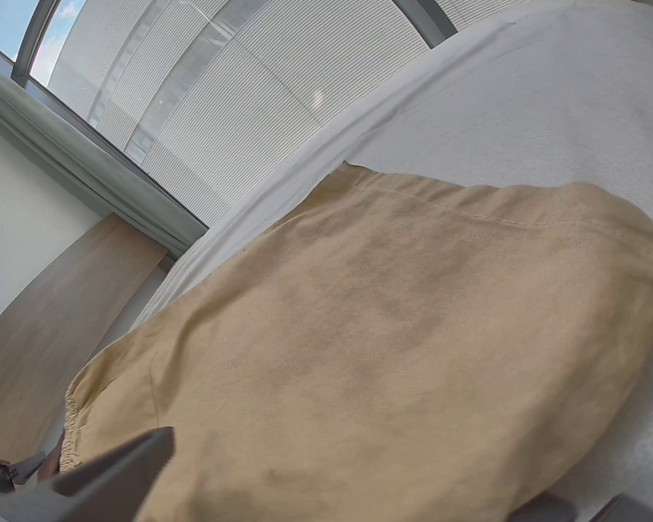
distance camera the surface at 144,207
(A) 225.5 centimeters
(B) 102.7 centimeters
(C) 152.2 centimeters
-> B
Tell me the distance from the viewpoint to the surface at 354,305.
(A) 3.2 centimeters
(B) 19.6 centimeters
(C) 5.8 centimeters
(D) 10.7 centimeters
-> D
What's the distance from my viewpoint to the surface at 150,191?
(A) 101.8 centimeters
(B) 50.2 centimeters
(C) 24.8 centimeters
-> A
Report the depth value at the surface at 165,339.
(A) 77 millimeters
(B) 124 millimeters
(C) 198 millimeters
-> C
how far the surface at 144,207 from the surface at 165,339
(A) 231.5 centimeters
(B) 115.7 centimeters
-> B
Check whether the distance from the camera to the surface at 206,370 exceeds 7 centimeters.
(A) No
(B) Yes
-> B
